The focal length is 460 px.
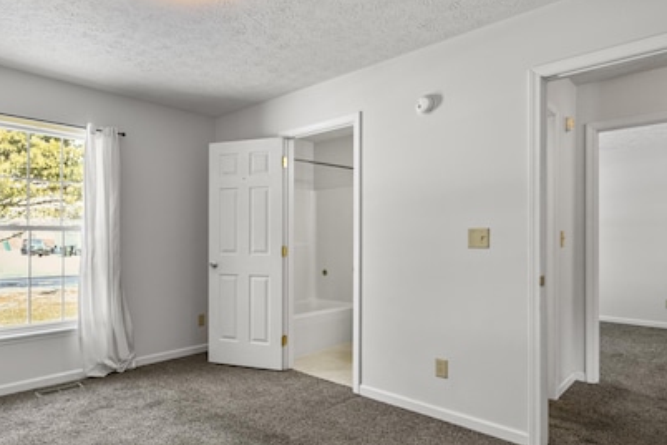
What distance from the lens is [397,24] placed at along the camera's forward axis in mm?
2947

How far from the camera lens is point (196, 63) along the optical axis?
3.36 m

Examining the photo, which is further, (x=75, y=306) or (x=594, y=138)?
(x=594, y=138)

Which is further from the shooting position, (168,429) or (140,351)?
(140,351)

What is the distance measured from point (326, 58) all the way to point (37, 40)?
6.43ft

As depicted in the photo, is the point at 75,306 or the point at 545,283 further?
the point at 75,306

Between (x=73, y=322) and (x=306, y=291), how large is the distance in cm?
302

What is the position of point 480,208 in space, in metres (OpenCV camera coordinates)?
(0.86, -0.08, 3.04)

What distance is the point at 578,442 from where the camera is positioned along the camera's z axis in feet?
9.36

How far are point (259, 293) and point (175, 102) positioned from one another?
197cm

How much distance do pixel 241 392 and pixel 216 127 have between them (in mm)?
2790

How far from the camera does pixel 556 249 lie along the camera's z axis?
3766 millimetres

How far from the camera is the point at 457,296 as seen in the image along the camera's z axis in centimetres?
311

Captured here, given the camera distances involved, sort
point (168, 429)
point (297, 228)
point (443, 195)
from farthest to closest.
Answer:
point (297, 228), point (443, 195), point (168, 429)

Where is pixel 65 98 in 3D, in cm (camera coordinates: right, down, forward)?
(-223, -103, 356)

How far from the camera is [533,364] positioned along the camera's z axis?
280cm

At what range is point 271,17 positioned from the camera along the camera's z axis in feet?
9.00

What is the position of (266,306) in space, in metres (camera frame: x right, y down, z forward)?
(-0.63, 0.76, 4.12)

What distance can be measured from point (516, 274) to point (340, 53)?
6.08 ft

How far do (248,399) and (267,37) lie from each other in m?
2.50

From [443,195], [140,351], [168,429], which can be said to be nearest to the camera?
[168,429]

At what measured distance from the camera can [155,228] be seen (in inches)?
166

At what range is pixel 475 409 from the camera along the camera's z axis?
2992 millimetres
